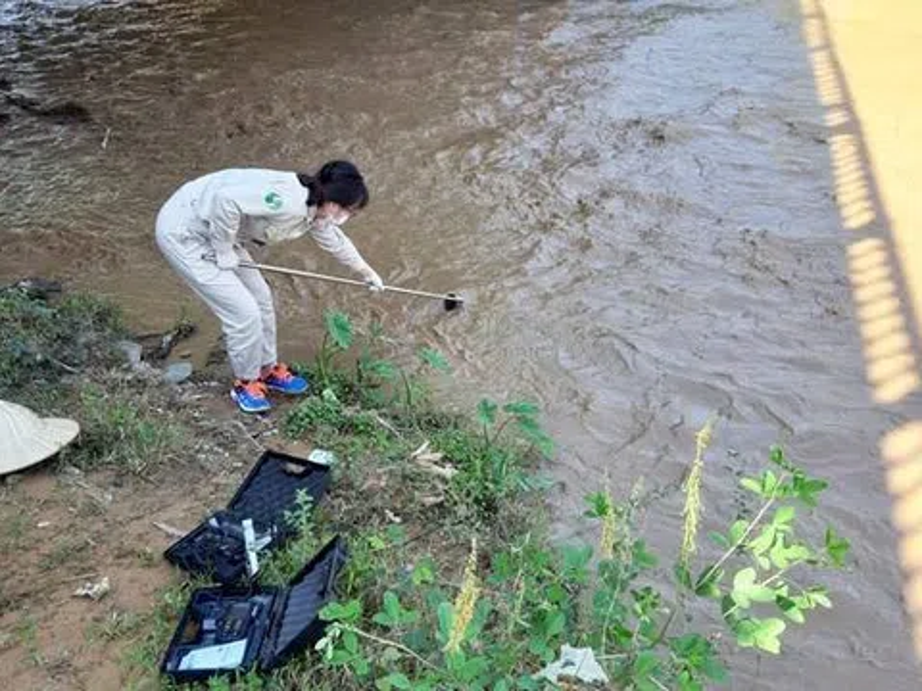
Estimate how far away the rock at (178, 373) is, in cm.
462.9
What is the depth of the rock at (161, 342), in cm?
496.5
